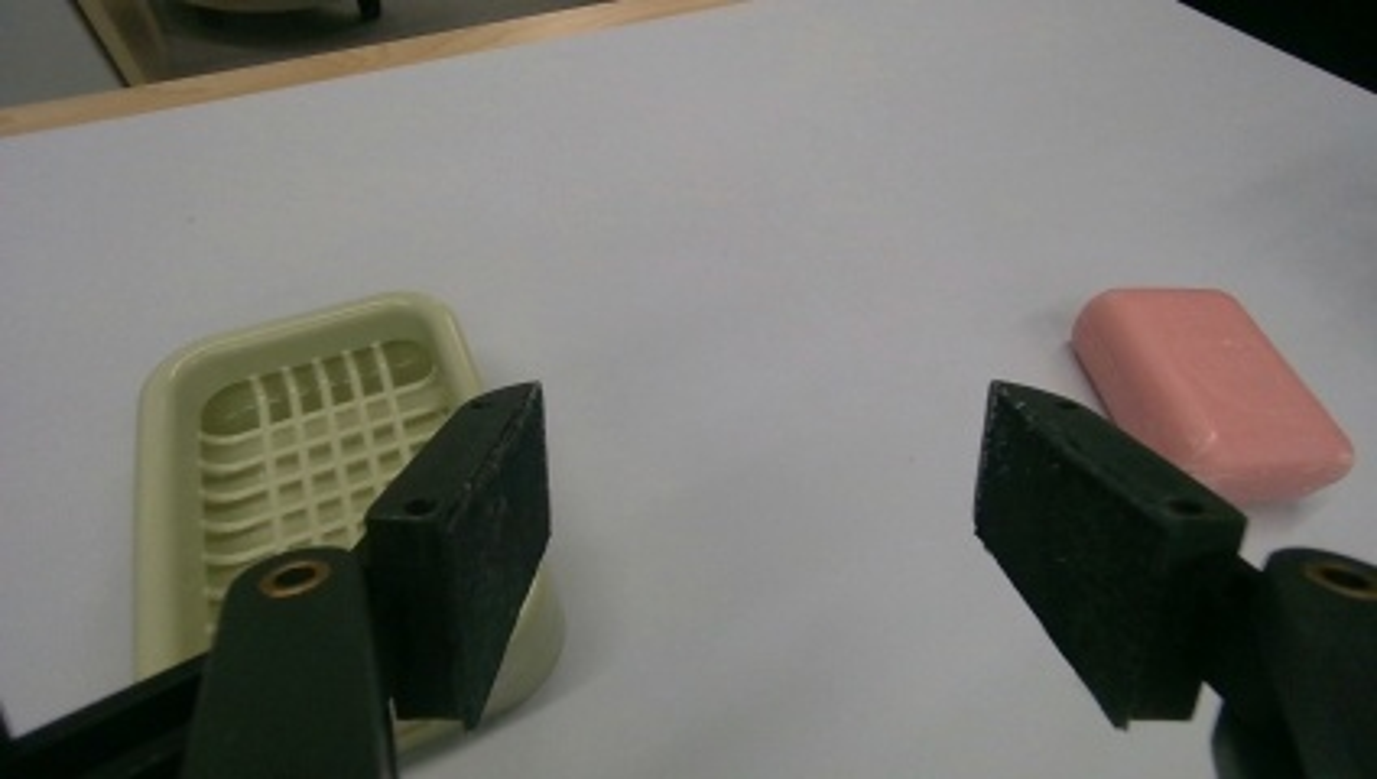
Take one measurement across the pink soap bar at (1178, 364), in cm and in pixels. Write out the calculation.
True span: about 8.1 cm
Edge pixels: (1118, 291), (1289, 499)
Span in pixels = sqrt((1289 - 1118)^2 + (499 - 291)^2) = 269 px
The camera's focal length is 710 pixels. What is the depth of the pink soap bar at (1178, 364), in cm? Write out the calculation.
Depth = focal length * true span / span in pixels = 710 * 8.1 / 269 = 21.4 cm
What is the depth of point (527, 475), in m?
0.090
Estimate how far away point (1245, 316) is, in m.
0.240
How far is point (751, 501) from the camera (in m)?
0.215
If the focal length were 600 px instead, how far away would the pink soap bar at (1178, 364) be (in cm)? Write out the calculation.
Depth = focal length * true span / span in pixels = 600 * 8.1 / 269 = 18.1 cm
